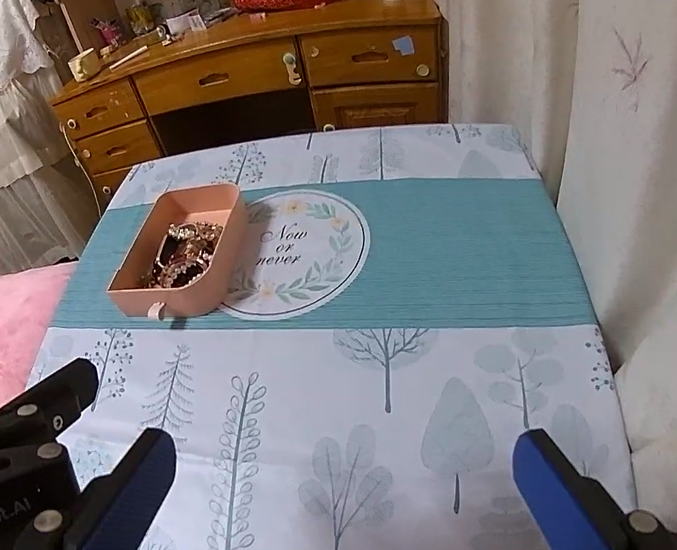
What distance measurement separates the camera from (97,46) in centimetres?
120.2

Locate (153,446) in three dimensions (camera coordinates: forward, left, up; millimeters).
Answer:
(94, 48, -43)

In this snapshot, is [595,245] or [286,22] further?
[286,22]

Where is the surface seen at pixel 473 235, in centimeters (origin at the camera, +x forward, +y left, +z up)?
(46.0, -15.3, 4.6)

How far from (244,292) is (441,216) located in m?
0.245

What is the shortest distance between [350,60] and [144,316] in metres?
0.815

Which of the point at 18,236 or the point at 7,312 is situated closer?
the point at 7,312

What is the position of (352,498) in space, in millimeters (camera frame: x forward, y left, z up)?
(300, -11, -177)

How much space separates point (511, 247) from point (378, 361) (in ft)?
0.663

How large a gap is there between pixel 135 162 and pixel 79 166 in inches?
9.37

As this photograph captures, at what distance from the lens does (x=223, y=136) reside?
1457 millimetres

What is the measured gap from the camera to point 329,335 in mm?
404

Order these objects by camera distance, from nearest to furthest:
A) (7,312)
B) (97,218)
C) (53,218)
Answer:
(7,312)
(53,218)
(97,218)

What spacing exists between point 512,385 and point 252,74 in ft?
3.254

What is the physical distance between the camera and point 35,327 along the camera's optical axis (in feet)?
2.199

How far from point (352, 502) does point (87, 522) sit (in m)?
0.276

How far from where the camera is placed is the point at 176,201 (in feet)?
1.803

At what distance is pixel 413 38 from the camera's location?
89.4 cm

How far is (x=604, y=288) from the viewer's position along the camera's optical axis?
1.166 ft

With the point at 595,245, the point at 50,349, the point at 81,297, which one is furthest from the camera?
the point at 81,297

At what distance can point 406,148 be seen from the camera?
23.21 inches

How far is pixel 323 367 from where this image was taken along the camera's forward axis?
0.382 m

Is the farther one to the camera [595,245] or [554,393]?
[595,245]
